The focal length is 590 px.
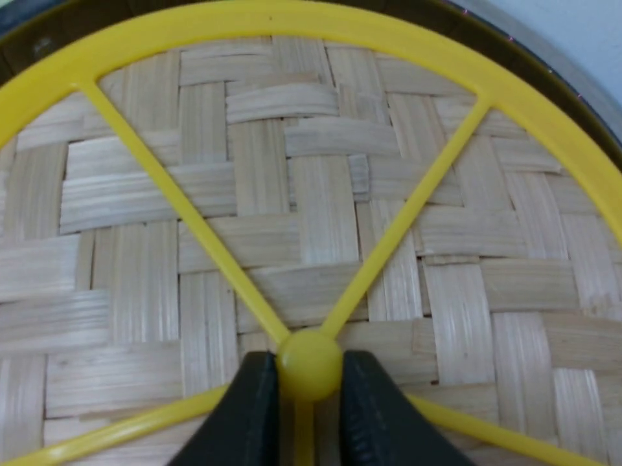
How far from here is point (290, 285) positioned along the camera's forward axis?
0.449 ft

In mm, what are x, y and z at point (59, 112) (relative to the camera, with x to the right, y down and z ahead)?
(-69, -33, 160)

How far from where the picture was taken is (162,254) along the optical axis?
138mm

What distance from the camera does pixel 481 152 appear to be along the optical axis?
16.4 centimetres

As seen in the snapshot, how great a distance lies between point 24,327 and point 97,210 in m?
0.032

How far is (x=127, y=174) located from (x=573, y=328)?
0.386ft

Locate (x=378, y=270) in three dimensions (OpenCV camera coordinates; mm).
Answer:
(16, 9, 139)

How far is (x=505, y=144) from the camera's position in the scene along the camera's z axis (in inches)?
6.60

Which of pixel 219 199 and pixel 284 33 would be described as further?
pixel 284 33

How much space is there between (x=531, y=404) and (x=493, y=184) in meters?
0.057

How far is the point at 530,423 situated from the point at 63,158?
132 mm

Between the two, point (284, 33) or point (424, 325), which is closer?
point (424, 325)

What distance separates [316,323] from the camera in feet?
0.439

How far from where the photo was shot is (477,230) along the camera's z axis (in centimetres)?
15.2

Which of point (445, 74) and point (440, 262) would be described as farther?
point (445, 74)

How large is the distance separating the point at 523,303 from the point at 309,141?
67mm

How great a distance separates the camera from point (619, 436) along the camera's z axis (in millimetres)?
142

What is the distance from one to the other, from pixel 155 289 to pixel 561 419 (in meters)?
0.099

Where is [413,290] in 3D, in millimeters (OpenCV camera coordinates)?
(24, 14, 141)

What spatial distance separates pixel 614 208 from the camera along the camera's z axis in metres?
0.165

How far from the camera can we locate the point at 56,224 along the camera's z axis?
0.465 ft
